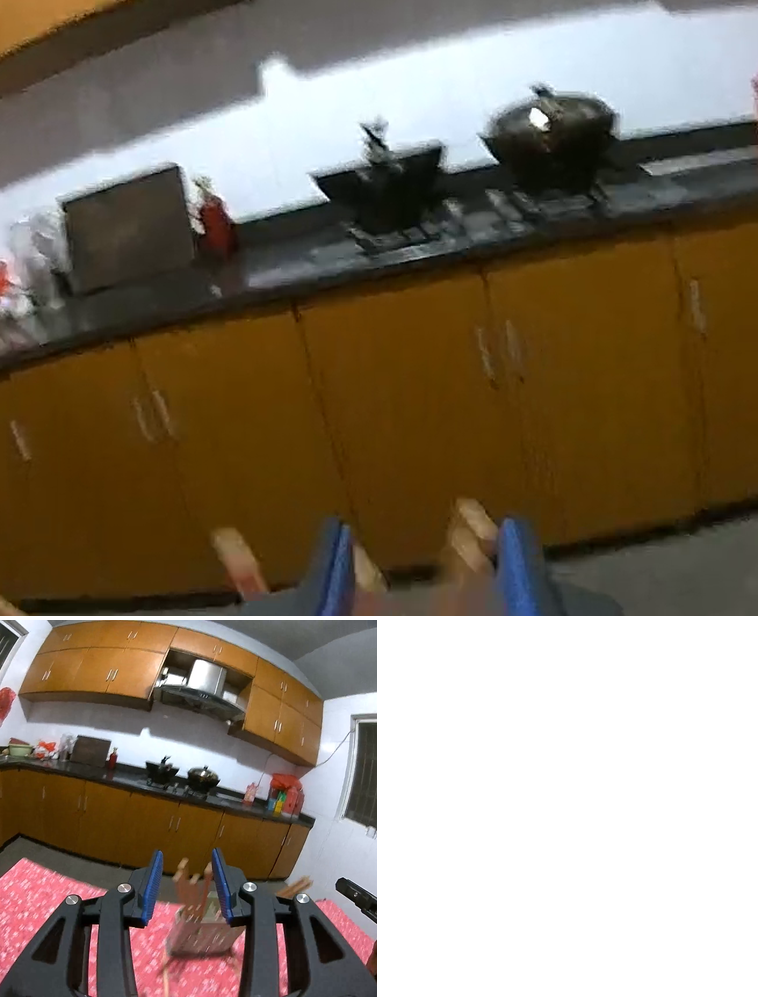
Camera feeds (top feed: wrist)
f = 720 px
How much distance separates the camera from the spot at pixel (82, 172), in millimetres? 2017 mm
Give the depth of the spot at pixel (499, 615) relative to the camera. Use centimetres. 138.6 cm
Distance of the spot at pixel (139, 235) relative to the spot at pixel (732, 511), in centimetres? 174.2 cm
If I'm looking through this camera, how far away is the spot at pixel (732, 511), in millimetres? 1495 mm
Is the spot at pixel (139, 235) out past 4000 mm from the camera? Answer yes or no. No
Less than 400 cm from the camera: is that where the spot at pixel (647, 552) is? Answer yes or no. Yes
